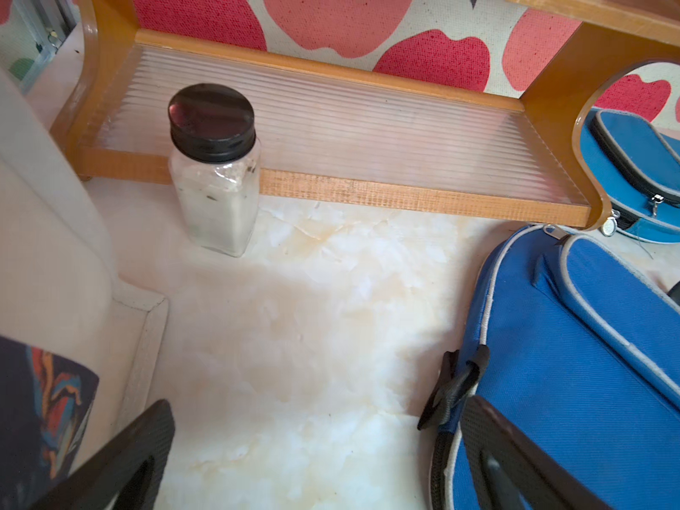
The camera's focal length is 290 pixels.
* **TCP correction for the black-lidded jar at x=214, y=168:** left: 5cm / up: 6cm
* **the blue case at x=595, y=375 side relative to gripper (left/right):** right
* **forward gap from the gripper tips along the tool axis to the blue case at x=595, y=375:** 7cm
* **viewer distance to the black-lidded jar at x=214, y=168:** 15cm
